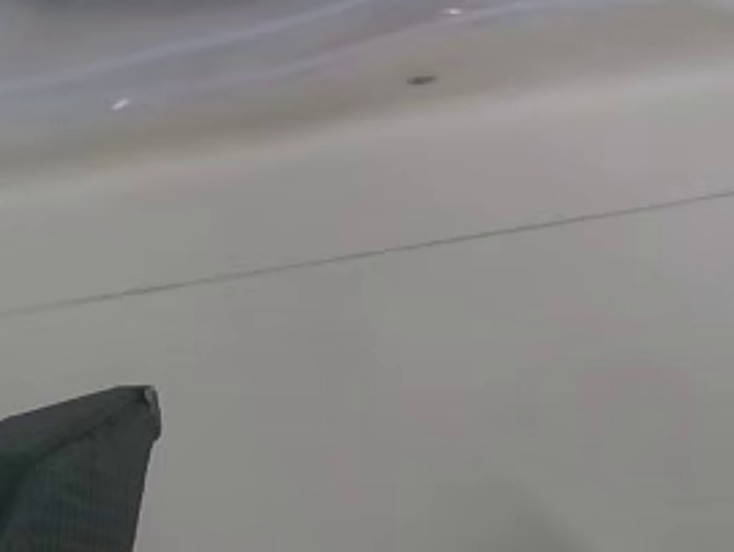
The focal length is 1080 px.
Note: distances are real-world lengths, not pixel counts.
Measured point to point, the point at x=137, y=474 and the point at x=702, y=168 are 20.8 centimetres apart.
The nearer to the camera, of the point at x=609, y=523 and the point at x=702, y=168, is the point at x=609, y=523.
The actual distance between the point at x=6, y=460 and the point at x=315, y=187 is close to 20.9 centimetres.
A string stretched from the point at x=421, y=214 to the point at x=609, y=523 would measure 11.4 centimetres.
The point at x=315, y=187 sits 28.1 centimetres from the camera.
